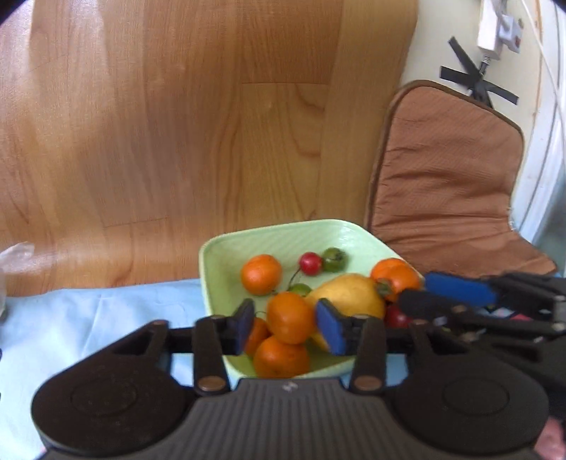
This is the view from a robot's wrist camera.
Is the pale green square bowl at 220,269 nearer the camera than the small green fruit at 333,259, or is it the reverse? the pale green square bowl
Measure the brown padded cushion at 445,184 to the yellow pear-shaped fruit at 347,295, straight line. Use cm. 27.4 cm
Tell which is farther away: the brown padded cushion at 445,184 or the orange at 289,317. the brown padded cushion
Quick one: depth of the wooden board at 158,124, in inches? 8.4 in
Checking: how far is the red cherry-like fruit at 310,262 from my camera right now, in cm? 28.0 cm
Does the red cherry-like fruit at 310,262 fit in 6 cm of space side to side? yes
